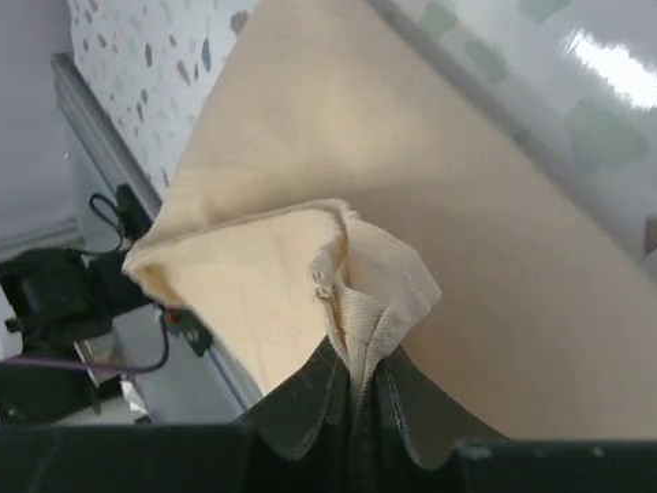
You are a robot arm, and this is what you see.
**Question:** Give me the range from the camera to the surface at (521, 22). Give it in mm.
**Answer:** 178

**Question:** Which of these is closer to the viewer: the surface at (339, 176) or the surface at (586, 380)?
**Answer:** surface at (586, 380)

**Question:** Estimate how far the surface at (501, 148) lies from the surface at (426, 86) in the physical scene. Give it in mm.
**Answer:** 36

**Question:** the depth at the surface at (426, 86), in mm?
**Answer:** 191

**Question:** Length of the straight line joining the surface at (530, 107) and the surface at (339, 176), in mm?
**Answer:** 73

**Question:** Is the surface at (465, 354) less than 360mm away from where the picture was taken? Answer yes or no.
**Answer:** Yes.

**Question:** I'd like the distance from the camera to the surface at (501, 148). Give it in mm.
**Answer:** 178

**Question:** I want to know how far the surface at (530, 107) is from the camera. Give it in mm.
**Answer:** 184

